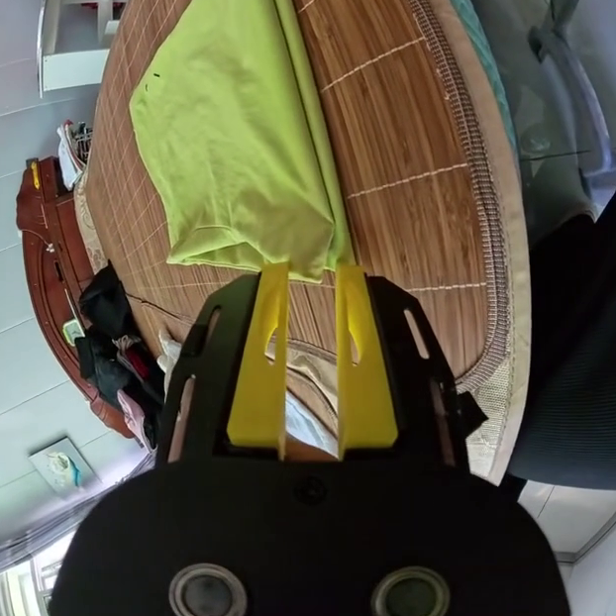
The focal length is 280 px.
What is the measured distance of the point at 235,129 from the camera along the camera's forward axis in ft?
0.70

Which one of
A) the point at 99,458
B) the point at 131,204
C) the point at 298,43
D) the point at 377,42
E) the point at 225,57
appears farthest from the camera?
the point at 99,458

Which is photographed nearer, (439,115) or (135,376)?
(439,115)

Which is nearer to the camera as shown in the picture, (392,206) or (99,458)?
(392,206)

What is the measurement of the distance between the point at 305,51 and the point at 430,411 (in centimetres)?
20.9

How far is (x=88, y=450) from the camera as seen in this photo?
5.827ft

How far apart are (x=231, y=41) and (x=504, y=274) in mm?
282

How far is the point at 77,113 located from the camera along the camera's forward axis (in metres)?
1.50

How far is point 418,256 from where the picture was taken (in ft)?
0.51

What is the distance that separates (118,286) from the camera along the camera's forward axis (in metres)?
1.40

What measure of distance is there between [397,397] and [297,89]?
0.625 ft

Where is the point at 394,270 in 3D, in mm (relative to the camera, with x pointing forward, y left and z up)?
(171, -55, 23)

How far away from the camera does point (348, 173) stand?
16.2 centimetres

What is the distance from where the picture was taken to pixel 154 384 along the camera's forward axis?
1.31 metres

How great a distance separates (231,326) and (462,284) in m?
0.13

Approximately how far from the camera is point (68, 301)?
1617mm

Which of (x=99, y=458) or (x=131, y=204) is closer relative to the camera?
(x=131, y=204)

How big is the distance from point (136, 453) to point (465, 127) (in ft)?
9.43

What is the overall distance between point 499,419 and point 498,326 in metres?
0.07

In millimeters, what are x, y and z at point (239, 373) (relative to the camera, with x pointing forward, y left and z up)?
(78, 20, -19)

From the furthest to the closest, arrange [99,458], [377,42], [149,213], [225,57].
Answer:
[99,458] → [149,213] → [225,57] → [377,42]

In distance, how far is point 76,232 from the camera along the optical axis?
1.54 metres

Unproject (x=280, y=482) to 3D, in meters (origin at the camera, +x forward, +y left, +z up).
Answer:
(0.052, 0.005, -0.036)
